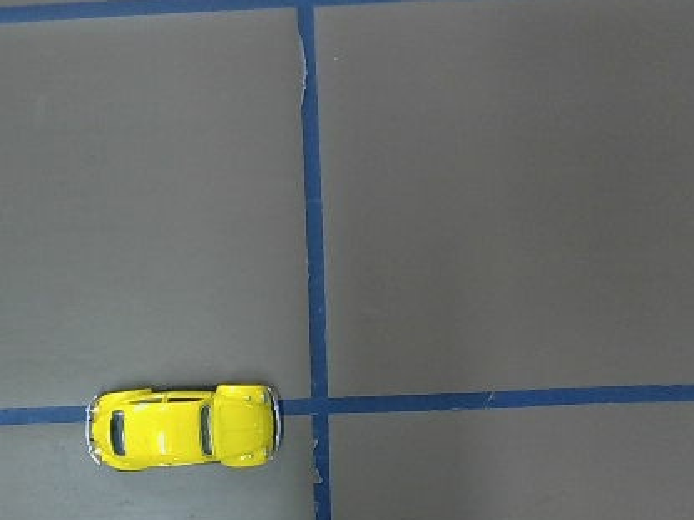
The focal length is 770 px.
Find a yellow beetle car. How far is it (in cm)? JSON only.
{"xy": [137, 428], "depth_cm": 44.0}
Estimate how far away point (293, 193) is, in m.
0.459
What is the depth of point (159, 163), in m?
0.461
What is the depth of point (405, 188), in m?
0.457
